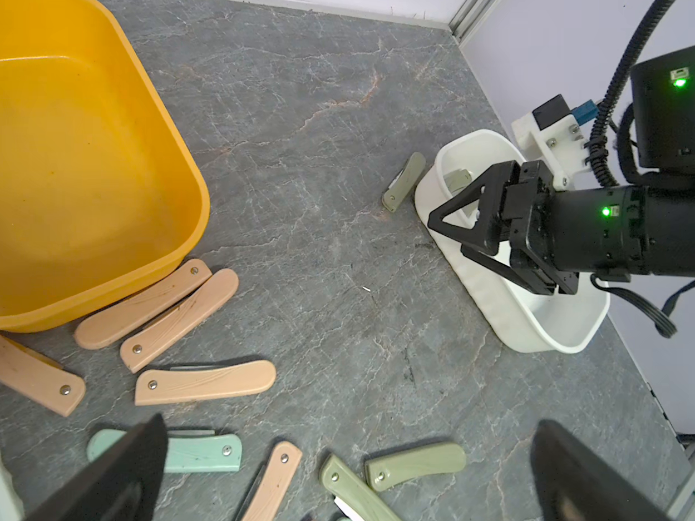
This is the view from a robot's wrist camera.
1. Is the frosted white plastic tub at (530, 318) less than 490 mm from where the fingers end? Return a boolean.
True
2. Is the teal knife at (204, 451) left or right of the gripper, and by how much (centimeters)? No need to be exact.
Left: 9 cm
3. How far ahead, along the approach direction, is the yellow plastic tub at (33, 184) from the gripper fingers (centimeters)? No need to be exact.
21 cm
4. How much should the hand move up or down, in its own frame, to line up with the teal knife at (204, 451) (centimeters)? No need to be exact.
Down: 16 cm
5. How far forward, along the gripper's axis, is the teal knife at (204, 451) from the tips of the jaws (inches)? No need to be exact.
4 in
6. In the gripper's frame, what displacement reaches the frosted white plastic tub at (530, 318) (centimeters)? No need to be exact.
Right: 19 cm, down: 15 cm, forward: 23 cm
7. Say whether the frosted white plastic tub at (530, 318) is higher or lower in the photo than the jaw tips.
Higher
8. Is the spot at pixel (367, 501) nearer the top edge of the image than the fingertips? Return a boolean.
False
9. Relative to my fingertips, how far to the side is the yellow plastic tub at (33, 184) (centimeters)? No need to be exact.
Left: 23 cm
